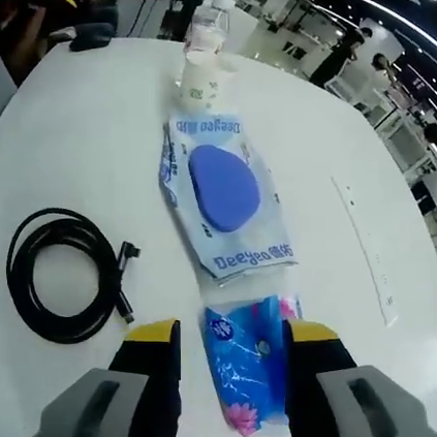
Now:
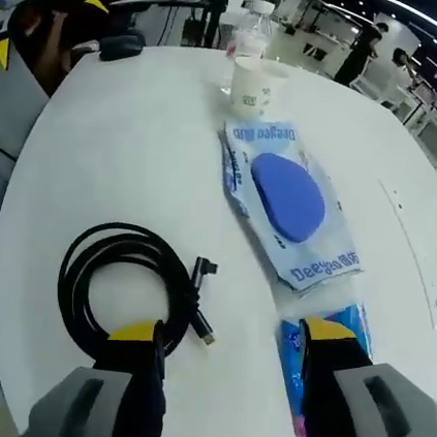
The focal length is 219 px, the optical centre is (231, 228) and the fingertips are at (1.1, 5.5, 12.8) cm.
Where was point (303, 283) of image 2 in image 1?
[224, 271]
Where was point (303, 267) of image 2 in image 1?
[227, 256]
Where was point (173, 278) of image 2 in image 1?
[103, 261]
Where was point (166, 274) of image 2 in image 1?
[98, 257]
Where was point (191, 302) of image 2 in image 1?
[115, 283]
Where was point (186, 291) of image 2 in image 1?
[111, 273]
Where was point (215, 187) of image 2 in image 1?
[151, 177]
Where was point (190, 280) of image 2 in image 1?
[116, 263]
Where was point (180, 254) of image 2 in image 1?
[109, 238]
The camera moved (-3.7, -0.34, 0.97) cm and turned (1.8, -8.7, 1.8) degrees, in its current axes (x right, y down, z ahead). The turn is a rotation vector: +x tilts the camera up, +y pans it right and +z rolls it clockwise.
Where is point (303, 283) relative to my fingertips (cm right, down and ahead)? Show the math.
In image 1: (224, 271)
Lens distortion: too large to triangulate
Estimated depth ~ 17.2 cm
Right of the camera ~ 6.0 cm
Down from the camera ~ 4.6 cm
From the fingertips = (right, down, depth) - fingertips = (6.0, 4.6, 17.2) - (1.1, 5.5, 12.8) = (4.9, -0.9, 4.4) cm
Is that point where the fingertips would close? no
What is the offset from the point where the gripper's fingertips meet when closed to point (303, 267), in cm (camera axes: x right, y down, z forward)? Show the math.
In image 1: (227, 256)
Lens distortion: too large to triangulate
Estimated depth ~ 18.9 cm
Right of the camera ~ 6.5 cm
Down from the camera ~ 3.5 cm
From the fingertips = (right, down, depth) - fingertips = (6.5, 3.5, 18.9) - (1.1, 5.5, 12.8) = (5.4, -2.0, 6.1) cm
Is that point where the fingertips would close? no
